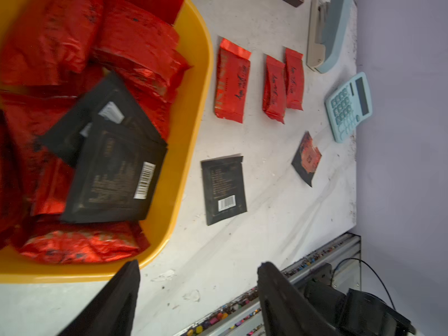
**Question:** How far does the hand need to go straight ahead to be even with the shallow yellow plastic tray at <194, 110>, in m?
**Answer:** 0.132m

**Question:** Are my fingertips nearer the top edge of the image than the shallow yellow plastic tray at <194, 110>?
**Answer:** No

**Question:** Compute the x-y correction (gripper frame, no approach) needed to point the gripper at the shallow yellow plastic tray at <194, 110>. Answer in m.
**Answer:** 0.007m to the left, 0.049m up

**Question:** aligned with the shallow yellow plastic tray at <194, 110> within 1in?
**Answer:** No

